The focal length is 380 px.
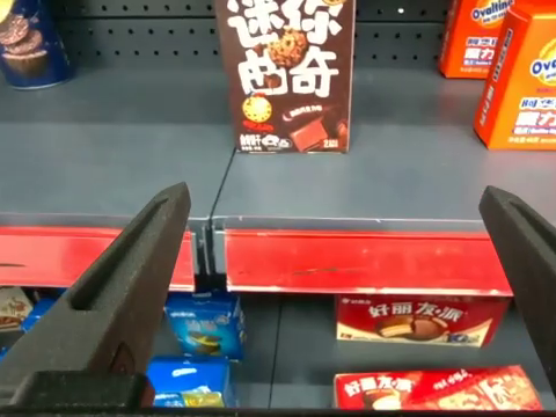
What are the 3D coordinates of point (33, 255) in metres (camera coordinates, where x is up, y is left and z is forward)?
(-0.031, 0.161, 0.266)

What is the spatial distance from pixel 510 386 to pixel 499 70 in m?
0.378

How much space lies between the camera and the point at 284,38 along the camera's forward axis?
0.267 meters

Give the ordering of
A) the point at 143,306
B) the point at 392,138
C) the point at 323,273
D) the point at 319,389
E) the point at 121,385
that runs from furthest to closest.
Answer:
the point at 319,389 → the point at 392,138 → the point at 323,273 → the point at 143,306 → the point at 121,385

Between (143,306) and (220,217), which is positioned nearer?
(143,306)

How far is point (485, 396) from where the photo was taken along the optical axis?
1.420ft

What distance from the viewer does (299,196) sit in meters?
0.261

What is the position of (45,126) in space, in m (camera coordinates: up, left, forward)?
(0.076, 0.214, 0.372)

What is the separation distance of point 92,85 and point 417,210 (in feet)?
1.290

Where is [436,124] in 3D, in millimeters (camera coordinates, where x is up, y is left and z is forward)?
(77, -145, 337)

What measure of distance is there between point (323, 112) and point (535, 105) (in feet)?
0.526

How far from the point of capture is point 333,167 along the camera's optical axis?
28.8cm

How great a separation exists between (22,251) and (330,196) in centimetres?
20.7

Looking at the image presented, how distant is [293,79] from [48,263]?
21.0 centimetres

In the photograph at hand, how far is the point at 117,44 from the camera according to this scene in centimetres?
48.8

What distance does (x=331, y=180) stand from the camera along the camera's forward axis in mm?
274

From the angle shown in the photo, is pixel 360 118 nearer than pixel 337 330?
Yes

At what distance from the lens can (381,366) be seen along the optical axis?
591mm

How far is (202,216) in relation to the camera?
25.2 centimetres

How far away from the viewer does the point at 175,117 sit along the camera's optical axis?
37.3cm

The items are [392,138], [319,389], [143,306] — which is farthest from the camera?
[319,389]

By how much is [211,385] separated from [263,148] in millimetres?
326
